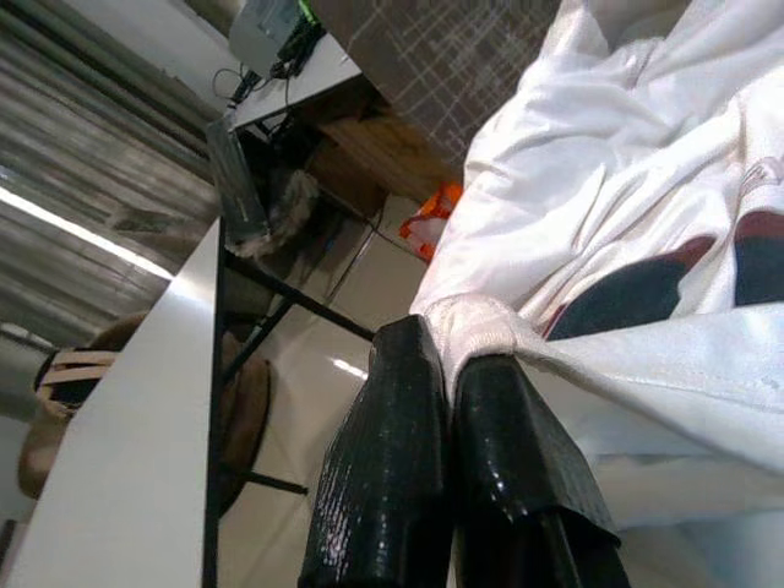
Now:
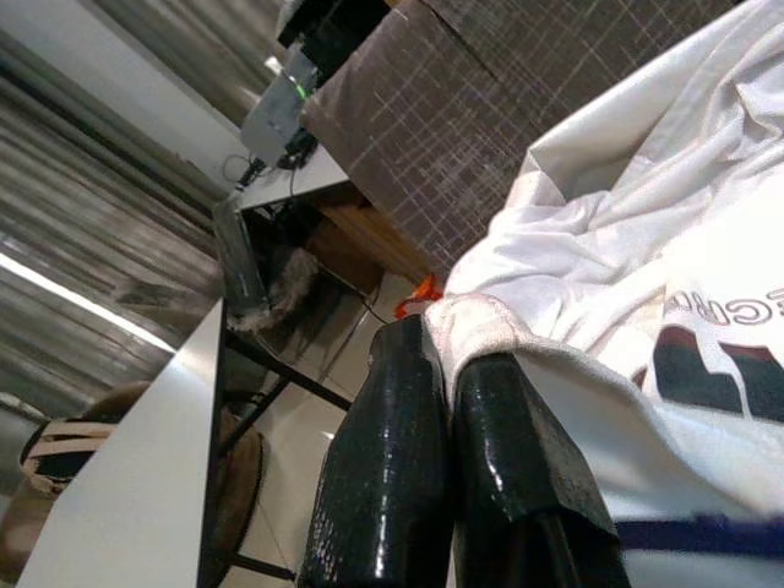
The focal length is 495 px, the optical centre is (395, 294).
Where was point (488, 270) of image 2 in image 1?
[516, 131]
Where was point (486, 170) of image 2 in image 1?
[508, 42]
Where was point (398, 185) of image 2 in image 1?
[405, 62]
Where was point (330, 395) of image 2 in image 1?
[336, 317]
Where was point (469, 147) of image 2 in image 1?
[489, 13]
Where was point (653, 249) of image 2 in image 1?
[720, 101]
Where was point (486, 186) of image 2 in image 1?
[507, 62]
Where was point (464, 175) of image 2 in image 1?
[482, 49]
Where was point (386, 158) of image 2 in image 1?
[392, 29]
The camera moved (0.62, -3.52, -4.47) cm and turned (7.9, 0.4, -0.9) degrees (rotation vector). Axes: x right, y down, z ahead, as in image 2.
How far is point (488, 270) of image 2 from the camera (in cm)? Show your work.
Match in image 1: (516, 131)
Lens distortion: small
With the camera's turn undone = (516, 131) rotated by (-7.9, -0.4, 0.9) degrees = (510, 206)
Parallax in y = 206 - 270 = -64 px
Pixels from centre = 206 - 294 = -88 px
Depth = (focal length · move down - pixels from centre · move ahead) / parallax = (495 · (-3.52) - (-88) · (-4.47)) / (-64) = (-1742.4 - 393.36) / (-64) = -2135.76 / (-64) = 33.4 cm
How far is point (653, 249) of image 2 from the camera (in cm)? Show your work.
Match in image 1: (720, 101)
Lens distortion: small
With the camera's turn undone = (720, 101) rotated by (-7.9, -0.4, 0.9) degrees = (704, 181)
Parallax in y = 181 - 249 = -68 px
Pixels from centre = 181 - 294 = -113 px
Depth = (focal length · move down - pixels from centre · move ahead) / parallax = (495 · (-3.52) - (-113) · (-4.47)) / (-68) = (-1742.4 - 505.11) / (-68) = -2247.51 / (-68) = 33.1 cm
